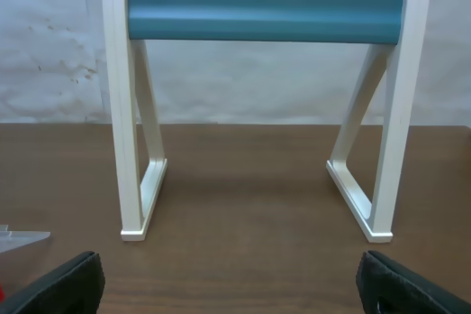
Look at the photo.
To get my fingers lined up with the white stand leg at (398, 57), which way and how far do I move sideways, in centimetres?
About 15cm to the right.

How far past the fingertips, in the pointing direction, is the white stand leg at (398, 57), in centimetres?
Looks like 22cm.

